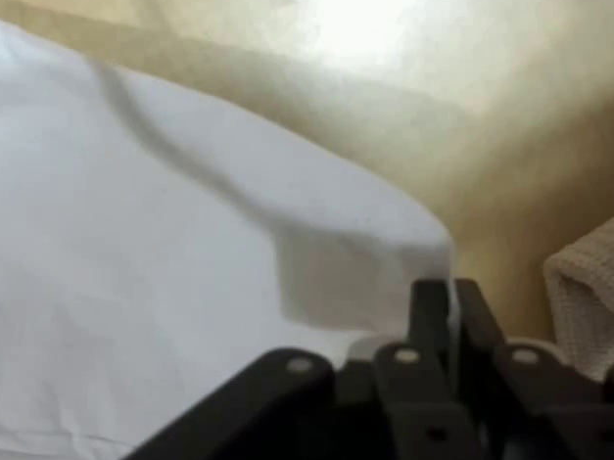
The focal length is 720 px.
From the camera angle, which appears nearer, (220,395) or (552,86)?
(220,395)

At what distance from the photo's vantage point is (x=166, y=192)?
0.697 feet

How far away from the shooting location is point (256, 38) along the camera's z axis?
0.720ft

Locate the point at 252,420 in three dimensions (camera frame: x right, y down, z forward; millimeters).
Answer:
(-8, 29, 108)

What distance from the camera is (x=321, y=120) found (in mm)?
227

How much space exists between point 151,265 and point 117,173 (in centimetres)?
2.8

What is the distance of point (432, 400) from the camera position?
0.112m

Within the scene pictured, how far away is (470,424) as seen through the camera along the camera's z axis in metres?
0.101

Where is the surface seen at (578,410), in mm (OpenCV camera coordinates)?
(40, 26, 104)

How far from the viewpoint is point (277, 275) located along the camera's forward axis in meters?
0.224

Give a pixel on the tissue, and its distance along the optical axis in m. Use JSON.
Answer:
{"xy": [54, 251], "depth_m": 0.202}

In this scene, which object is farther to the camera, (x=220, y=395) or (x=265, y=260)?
(x=265, y=260)

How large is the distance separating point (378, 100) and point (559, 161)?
0.071m

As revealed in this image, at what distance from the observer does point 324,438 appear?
11.7cm

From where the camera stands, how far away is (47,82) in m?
0.200

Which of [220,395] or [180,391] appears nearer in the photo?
[220,395]

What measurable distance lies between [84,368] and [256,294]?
0.055 meters

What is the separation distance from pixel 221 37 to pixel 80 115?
4.7cm
